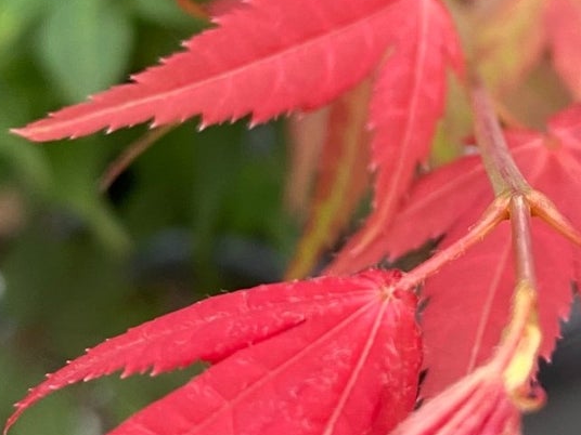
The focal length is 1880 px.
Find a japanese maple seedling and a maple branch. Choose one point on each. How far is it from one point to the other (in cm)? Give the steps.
Japanese maple seedling: pixel (511, 272), depth ≈ 18.2 cm
Maple branch: pixel (495, 146), depth ≈ 19.1 cm
Difference across the image ≈ 1.2 cm
Depth difference = 19.1 − 18.2 = 0.9 cm
Distance = √(difference across the image² + depth difference²) = √(1.2² + 0.9²) = 1.5 cm
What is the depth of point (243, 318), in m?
0.173
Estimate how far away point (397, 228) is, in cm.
19.1
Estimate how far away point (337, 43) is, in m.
0.195
